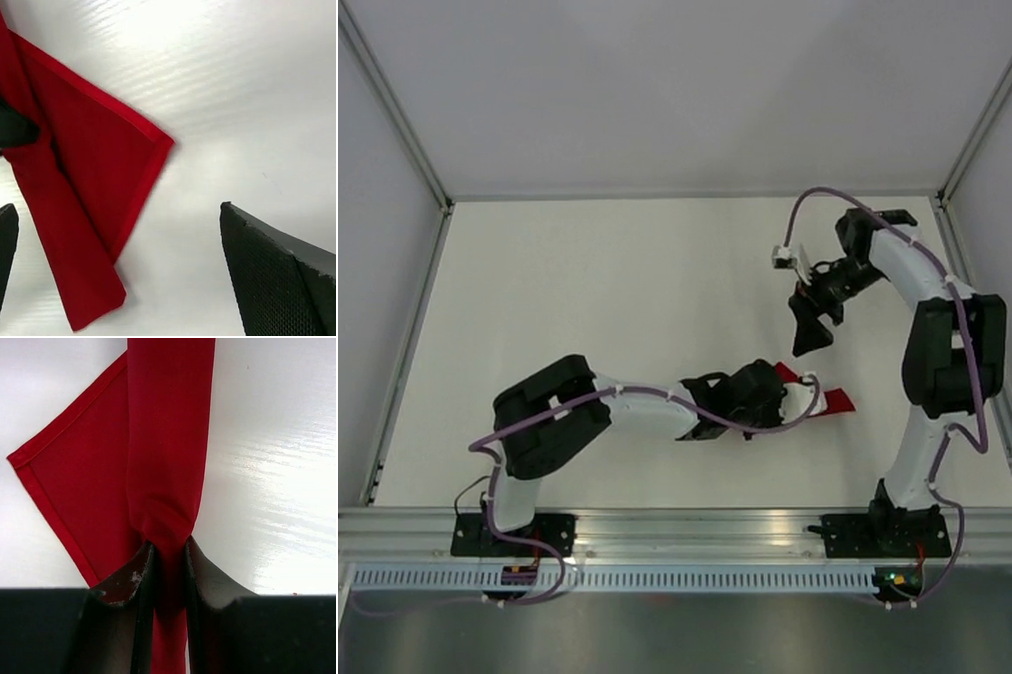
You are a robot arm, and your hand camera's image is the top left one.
left or right of the gripper, the napkin at x=78, y=166?
A: right B: left

B

How far forward must the end effector still travel before its fingertips draw even with the napkin at x=78, y=166?
A: 16.1 centimeters B: 9.0 centimeters C: 5.0 centimeters

B

